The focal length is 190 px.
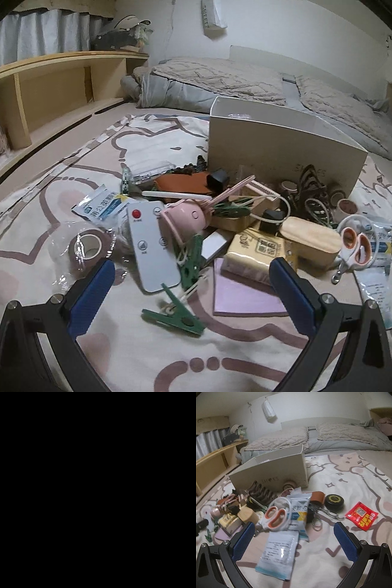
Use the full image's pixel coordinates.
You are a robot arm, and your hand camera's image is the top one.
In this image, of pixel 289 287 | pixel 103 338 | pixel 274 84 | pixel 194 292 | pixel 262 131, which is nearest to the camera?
pixel 289 287

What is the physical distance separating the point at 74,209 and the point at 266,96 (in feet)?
2.826

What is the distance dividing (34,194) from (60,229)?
0.343ft

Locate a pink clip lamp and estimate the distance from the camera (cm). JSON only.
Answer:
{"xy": [186, 214], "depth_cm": 16.9}

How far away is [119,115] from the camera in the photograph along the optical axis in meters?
0.647

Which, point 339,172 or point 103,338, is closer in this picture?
point 103,338

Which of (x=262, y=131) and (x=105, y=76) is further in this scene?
(x=105, y=76)

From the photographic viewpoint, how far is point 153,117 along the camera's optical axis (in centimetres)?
53.0

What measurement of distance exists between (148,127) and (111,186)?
0.927 ft

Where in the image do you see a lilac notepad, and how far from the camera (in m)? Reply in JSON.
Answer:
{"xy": [240, 299], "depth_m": 0.143}

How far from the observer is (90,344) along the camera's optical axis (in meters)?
0.093

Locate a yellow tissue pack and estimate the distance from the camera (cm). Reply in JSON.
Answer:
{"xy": [256, 250], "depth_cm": 16.1}

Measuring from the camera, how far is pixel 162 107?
78.8 centimetres

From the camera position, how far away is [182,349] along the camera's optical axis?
0.344ft

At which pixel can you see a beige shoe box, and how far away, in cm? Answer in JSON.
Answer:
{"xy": [282, 151], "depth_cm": 25.5}

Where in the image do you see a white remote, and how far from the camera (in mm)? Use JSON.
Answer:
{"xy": [153, 248], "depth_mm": 158}

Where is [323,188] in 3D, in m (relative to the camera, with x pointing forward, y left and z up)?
(0.190, -0.158, 0.012)

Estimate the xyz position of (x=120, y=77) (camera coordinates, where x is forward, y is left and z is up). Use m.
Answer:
(0.807, 0.406, 0.659)

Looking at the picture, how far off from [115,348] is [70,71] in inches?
43.38

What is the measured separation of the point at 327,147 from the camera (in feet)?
0.766

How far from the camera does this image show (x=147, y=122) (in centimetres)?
50.1

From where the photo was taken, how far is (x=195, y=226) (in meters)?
0.170
